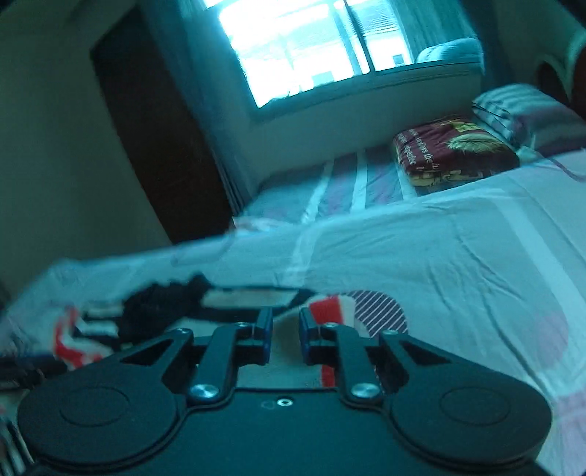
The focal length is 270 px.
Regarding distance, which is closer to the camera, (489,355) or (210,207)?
(489,355)

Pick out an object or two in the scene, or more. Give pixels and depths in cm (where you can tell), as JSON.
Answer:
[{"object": "striped pillow", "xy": [527, 110]}, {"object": "dark red pillow", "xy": [454, 154], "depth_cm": 84.4}, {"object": "bed", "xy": [458, 278], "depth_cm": 18.9}]

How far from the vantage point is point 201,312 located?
0.265 metres

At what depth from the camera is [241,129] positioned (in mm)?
1659

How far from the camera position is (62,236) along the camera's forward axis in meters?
1.440

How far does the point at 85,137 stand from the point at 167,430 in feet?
7.869

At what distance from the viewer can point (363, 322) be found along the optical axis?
195 millimetres

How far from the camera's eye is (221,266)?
13.67 inches

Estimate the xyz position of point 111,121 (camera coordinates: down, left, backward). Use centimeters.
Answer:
(-110.9, 151.4, -178.7)

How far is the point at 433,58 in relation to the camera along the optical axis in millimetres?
1388

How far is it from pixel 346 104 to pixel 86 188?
6.357 ft

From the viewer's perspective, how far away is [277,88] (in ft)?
5.148

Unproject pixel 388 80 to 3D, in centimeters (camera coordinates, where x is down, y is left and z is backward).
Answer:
(-101.5, -59.2, -131.6)

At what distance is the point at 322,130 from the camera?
5.141ft

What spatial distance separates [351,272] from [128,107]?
2276mm

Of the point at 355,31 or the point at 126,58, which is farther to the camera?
the point at 126,58

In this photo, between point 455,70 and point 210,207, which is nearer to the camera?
point 455,70

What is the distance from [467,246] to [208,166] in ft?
6.182
